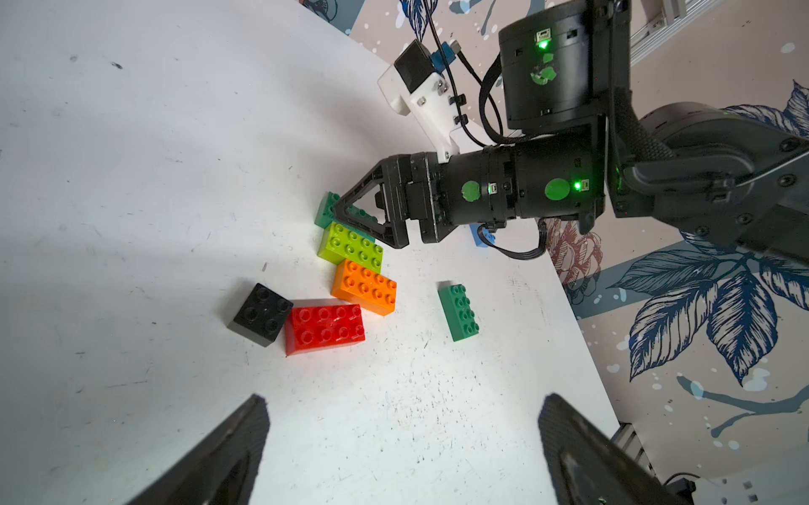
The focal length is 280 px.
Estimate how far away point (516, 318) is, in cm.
48.4
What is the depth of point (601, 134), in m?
0.180
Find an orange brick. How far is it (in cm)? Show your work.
Position in the image: (363, 288)
Endpoints: (335, 275), (395, 299)
Size in pixels = sqrt((395 - 335)^2 + (299 - 275)^2) = 65 px
Actual size ≈ 6.5 cm
Distance = focal length * actual size / size in pixels = 280 * 6.5 / 65 = 28.0 cm
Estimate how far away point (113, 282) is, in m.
0.177
